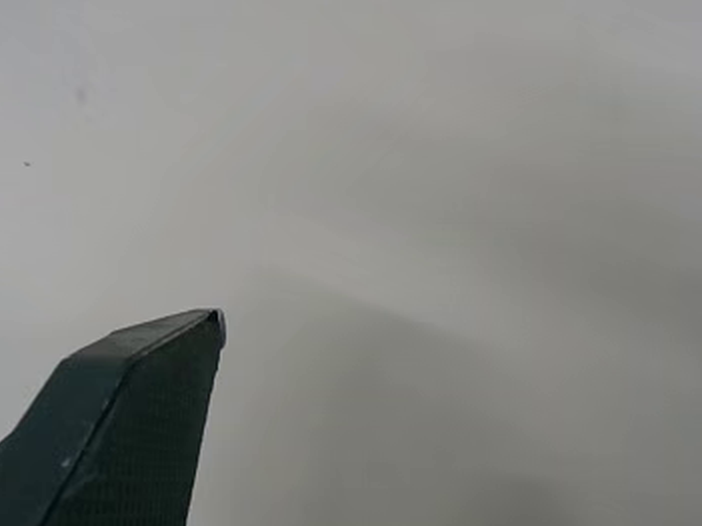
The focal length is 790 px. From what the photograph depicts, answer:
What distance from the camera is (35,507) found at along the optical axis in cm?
6.1

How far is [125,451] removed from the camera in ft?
0.234

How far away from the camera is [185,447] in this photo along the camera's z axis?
87mm

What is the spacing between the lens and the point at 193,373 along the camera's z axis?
9.1cm

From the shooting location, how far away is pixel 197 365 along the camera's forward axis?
0.304 feet

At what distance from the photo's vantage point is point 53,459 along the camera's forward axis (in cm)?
6.5

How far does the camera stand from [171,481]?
0.082 m
